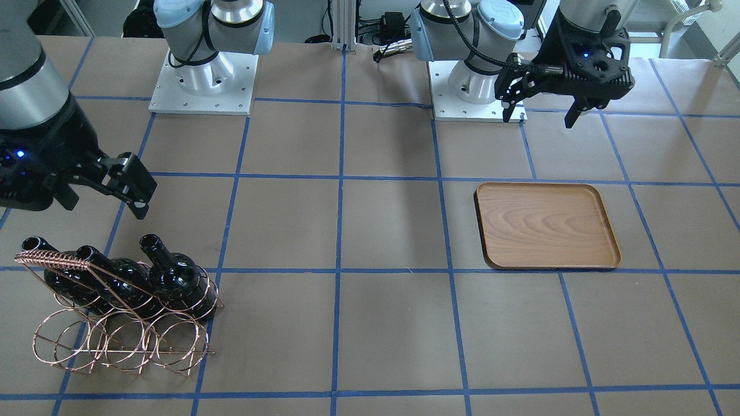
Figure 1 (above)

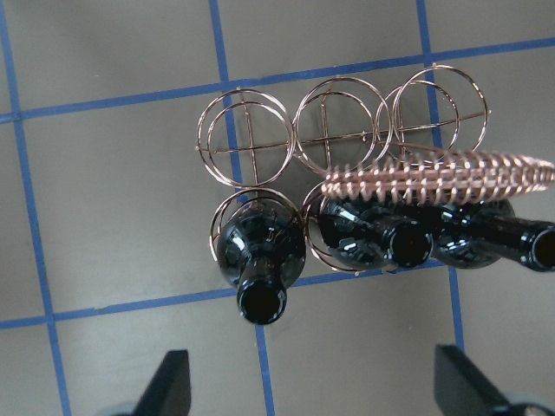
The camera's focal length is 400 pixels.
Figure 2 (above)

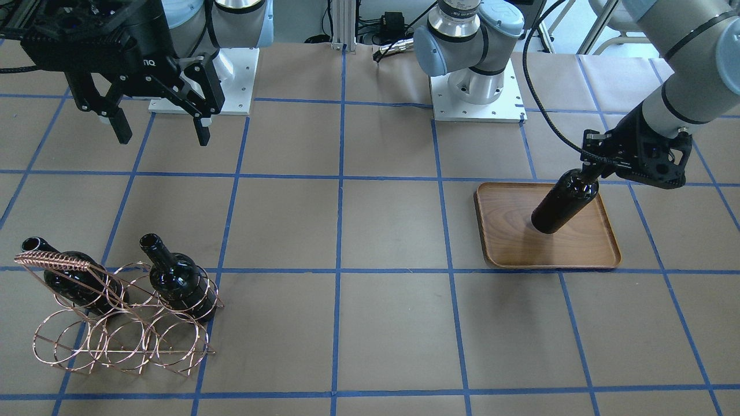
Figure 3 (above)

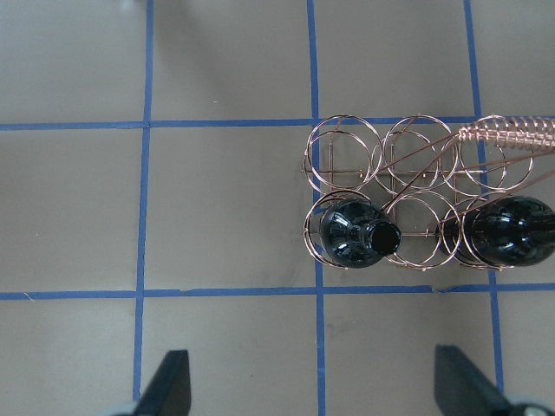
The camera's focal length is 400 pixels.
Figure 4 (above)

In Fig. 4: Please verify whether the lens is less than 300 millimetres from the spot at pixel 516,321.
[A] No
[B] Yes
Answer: [A] No
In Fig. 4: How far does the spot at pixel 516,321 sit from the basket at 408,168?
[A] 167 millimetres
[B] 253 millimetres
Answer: [B] 253 millimetres
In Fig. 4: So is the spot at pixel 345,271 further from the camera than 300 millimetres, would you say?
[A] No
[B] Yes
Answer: [B] Yes
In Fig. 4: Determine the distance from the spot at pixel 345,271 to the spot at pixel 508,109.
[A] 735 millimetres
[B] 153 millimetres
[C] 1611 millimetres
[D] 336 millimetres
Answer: [D] 336 millimetres
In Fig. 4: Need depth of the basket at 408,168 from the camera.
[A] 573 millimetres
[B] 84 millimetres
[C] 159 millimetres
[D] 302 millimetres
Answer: [A] 573 millimetres
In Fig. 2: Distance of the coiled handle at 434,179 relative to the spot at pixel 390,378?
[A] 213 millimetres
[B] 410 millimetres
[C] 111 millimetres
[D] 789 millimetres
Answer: [B] 410 millimetres
